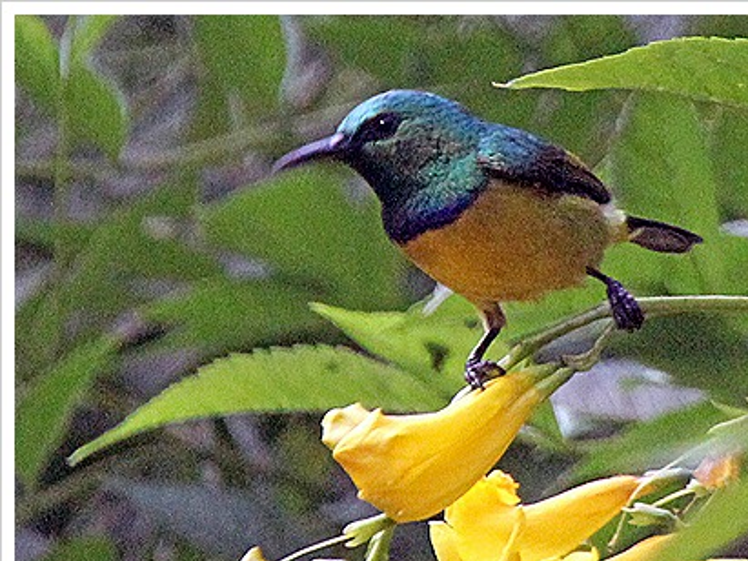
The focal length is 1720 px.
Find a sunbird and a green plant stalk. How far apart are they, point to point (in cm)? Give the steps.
Sunbird: at (485, 206), depth ≈ 35.2 cm
Green plant stalk: at (712, 306), depth ≈ 36.4 cm
Offset across the image ≈ 5.2 cm
Depth offset = 36.4 − 35.2 = 1.2 cm
Total distance = √(offset across the image² + depth offset²) = √(5.2² + 1.2²) = 5.3 cm
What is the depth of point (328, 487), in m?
0.404
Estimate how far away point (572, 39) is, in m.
0.397
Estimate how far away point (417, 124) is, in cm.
36.5
